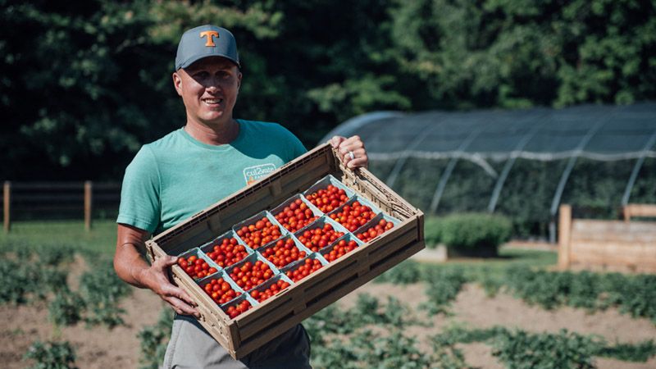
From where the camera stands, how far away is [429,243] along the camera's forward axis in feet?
52.9

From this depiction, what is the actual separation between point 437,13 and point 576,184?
2170cm

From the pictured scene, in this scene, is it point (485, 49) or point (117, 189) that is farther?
point (485, 49)

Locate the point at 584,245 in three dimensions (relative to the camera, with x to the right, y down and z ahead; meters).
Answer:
(4.39, 1.05, 13.27)

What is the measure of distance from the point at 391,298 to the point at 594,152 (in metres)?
11.9

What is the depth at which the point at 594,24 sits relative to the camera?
105 ft

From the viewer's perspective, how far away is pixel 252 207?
351 centimetres

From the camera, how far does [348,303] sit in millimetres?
10117

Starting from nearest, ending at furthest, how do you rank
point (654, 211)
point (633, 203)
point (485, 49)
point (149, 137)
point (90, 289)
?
point (90, 289), point (654, 211), point (633, 203), point (149, 137), point (485, 49)

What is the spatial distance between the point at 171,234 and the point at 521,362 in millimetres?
4158

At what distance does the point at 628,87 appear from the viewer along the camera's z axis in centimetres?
3091

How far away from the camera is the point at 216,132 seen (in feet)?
11.3

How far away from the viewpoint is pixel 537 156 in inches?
786

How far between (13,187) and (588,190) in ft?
49.3

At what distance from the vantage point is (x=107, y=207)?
75.9 ft

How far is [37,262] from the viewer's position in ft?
40.1

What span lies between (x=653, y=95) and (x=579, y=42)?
3.79m

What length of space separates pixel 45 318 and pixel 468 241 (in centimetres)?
931

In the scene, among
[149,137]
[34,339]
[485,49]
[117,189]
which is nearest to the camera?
[34,339]

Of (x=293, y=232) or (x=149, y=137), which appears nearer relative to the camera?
(x=293, y=232)

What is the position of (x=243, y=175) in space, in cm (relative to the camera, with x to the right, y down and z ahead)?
(-38, -4, 346)

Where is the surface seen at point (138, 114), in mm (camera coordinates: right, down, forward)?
(-6300, -2337, 25812)

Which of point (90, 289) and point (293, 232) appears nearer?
point (293, 232)
